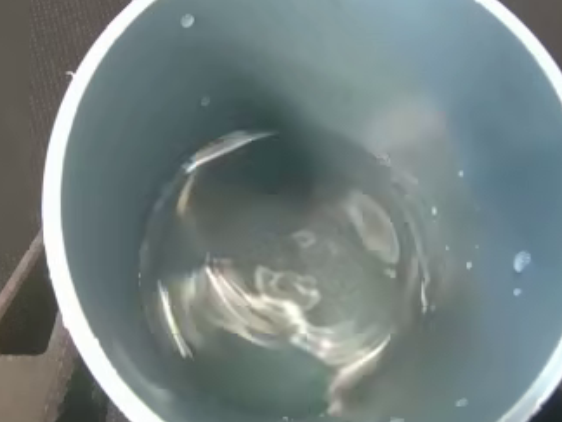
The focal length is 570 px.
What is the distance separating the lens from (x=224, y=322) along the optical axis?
156 millimetres

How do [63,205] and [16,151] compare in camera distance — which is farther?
[16,151]

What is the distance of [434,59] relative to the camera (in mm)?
117

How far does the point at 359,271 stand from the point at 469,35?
75 millimetres

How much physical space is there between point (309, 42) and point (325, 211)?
5.6 cm

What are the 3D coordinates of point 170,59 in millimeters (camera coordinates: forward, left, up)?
(112, 22, 30)

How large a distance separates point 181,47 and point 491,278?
0.080m

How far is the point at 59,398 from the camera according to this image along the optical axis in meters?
0.094

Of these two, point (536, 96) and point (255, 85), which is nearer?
point (536, 96)

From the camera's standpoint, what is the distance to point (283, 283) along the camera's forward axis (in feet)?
0.530

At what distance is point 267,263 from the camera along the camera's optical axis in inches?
6.39

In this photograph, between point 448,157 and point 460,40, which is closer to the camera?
point 460,40

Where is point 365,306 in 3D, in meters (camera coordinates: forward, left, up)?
(0.160, -0.023, -0.027)

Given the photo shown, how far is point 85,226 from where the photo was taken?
9.8 centimetres

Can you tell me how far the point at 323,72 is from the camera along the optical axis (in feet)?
0.434

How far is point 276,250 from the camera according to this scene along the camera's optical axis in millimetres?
164

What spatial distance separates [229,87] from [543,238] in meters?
0.075

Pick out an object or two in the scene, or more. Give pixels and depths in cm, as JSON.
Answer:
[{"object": "teal-green tumbler", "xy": [321, 202], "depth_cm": 16.5}]
